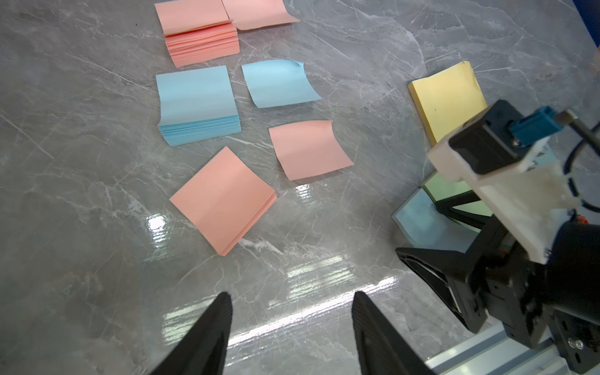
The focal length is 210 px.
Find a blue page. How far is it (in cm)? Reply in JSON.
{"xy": [278, 82], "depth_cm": 25.9}
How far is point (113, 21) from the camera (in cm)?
24.0
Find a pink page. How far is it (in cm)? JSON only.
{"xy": [309, 151], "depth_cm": 24.6}
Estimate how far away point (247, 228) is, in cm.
21.6
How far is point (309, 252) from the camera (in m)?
0.229
